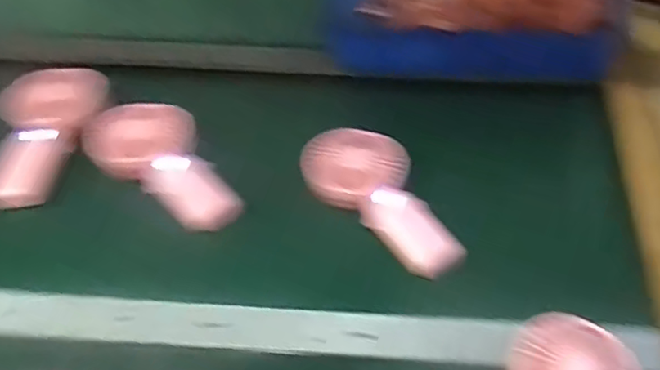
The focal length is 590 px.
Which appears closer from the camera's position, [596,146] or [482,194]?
[596,146]

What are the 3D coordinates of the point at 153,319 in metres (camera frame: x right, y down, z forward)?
(-0.156, 0.121, 0.557)

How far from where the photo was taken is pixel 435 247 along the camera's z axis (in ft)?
1.82

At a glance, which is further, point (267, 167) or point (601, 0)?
point (267, 167)

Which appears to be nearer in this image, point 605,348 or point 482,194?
point 605,348

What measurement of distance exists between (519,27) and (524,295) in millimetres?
354

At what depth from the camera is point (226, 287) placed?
77.2 centimetres

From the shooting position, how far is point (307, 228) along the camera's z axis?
81.6 cm

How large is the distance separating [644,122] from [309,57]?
0.44 m

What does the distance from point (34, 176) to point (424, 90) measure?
484 mm

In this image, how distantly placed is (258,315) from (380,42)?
1.385ft

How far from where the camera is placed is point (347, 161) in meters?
0.61

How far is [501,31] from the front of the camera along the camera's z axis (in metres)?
0.75

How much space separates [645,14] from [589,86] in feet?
0.53

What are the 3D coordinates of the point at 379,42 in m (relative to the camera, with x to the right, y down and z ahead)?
(0.069, -0.192, 0.794)

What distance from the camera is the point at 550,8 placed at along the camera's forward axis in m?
0.71

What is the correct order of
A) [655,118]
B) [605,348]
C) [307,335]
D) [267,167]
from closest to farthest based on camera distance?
[605,348]
[307,335]
[655,118]
[267,167]

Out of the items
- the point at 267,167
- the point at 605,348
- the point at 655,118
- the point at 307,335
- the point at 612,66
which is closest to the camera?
the point at 605,348

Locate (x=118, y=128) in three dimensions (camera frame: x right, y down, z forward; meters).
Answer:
(-0.230, -0.063, 0.686)

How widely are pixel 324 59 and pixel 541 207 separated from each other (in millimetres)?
359

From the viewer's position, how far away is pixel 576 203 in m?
0.75

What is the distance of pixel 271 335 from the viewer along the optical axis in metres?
0.52

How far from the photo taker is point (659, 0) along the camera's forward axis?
30.36 inches
